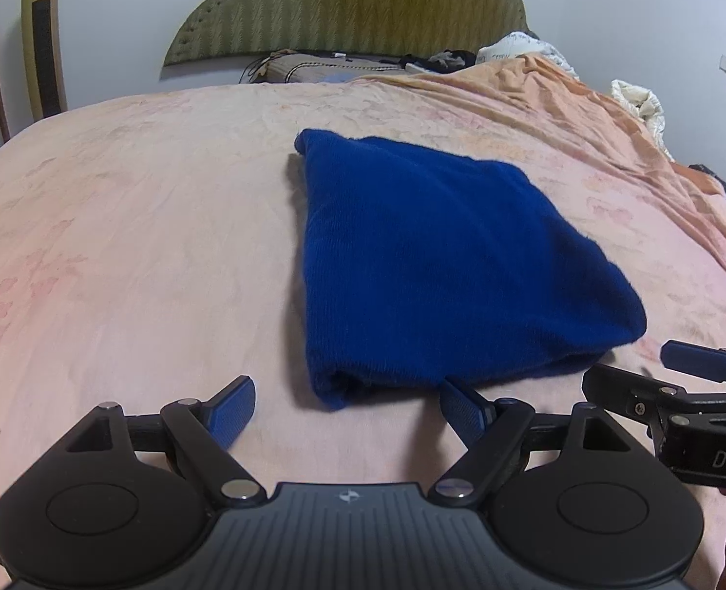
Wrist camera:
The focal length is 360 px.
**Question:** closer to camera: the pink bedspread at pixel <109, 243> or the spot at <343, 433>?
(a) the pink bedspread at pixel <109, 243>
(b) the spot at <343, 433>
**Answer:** b

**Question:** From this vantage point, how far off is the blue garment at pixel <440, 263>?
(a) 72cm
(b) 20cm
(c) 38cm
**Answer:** b

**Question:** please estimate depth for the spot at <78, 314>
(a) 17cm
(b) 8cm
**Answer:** a

